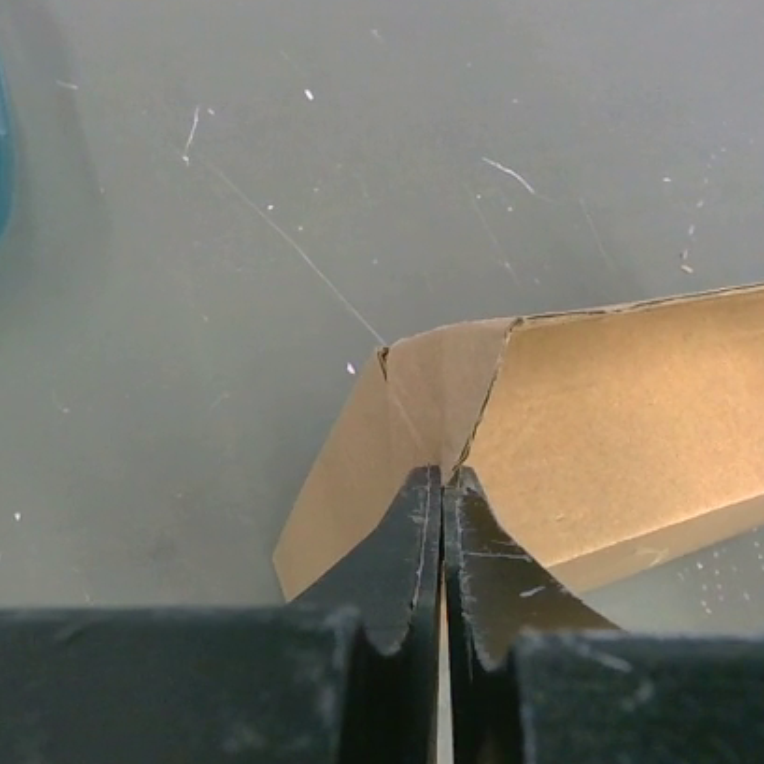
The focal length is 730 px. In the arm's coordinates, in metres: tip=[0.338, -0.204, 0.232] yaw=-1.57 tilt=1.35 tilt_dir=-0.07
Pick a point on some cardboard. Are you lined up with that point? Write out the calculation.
Cardboard: pixel (636, 436)
Going straight down, the gripper lands at: (314, 634)
Gap right in the picture ≈ 0.060 m
Gap up in the picture ≈ 0.028 m
Picture right, in the arm's axes = (cos(yaw), sin(yaw)) = (cos(-1.57), sin(-1.57)) = (0.001, -1.000)
Picture up, in the arm's axes = (-sin(yaw), cos(yaw)) = (1.000, 0.001)
Move = gap right × picture right + gap up × picture up = 0.060 × (0.001, -1.000) + 0.028 × (1.000, 0.001) = (0.028, -0.060) m
New position = tip + move = (0.338, -0.204) + (0.028, -0.060) = (0.366, -0.264) m
Distance to move = √(0.028² + (-0.060)²) = 0.066 m
Lined up (within 0.02 m)? 0.066 ≥ 0.02, so no
